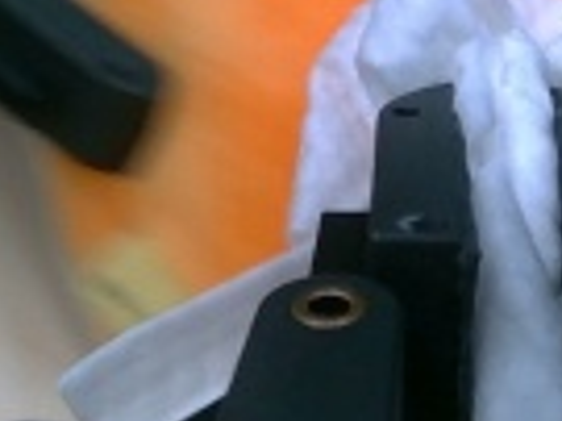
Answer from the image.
Looking through the camera, the white wipe near x=505, y=72 is about 97 mm away.
Looking through the camera, the point at x=172, y=43 is about 134 mm away.
Looking through the camera, the point at x=443, y=185 is about 80 mm away.
Looking through the camera, the point at x=193, y=39 is about 133 mm away.
Looking through the camera, the point at x=410, y=18 is about 109 mm away.
Looking through the camera, the point at x=422, y=281 is about 73 mm away.
The camera sees the point at x=493, y=168 at a depth of 90 mm.
In this image, the depth of the point at x=256, y=64 is roughly 125 mm.
